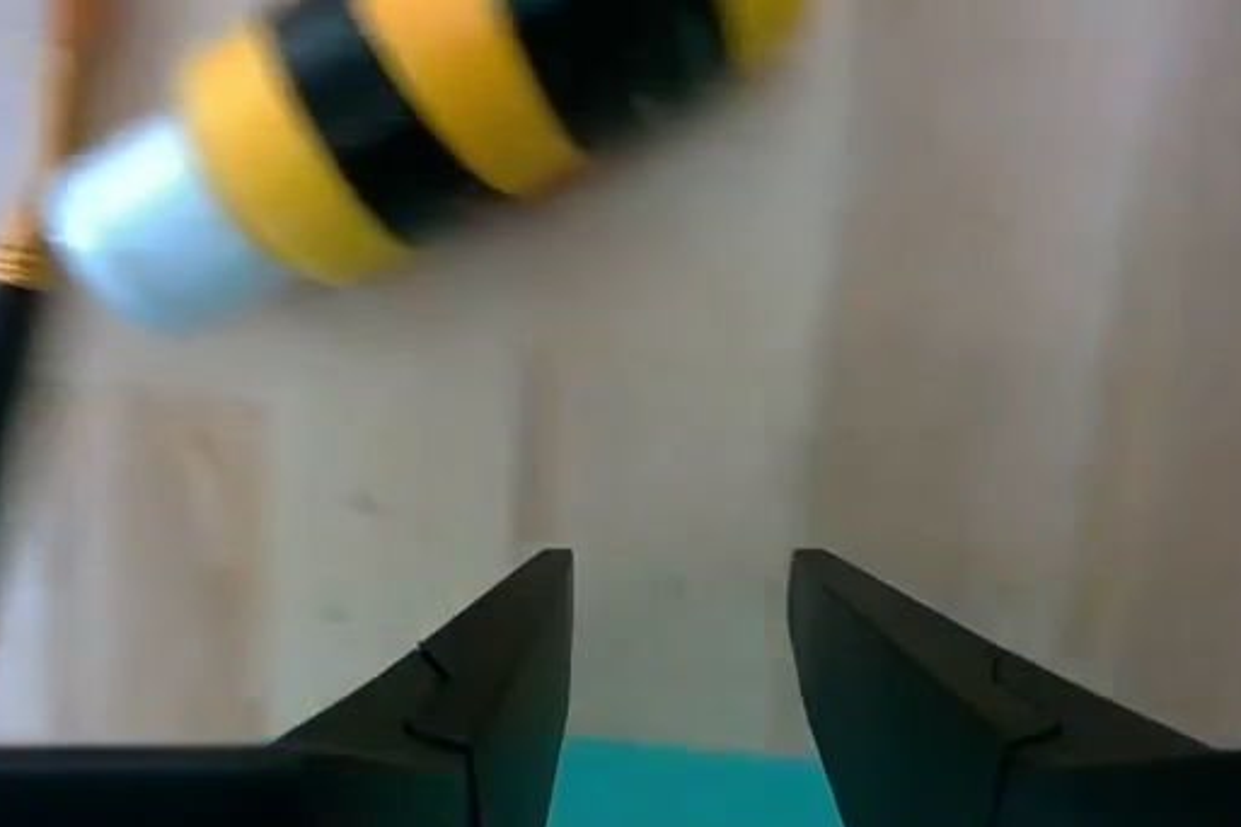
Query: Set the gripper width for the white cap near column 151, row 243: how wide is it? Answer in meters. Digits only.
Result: 0.026
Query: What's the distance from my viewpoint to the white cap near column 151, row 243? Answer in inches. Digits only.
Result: 3.9
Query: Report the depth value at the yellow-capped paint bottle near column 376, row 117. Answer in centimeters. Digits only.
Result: 9.0
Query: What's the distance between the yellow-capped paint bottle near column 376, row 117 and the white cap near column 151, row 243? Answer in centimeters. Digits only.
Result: 3.5
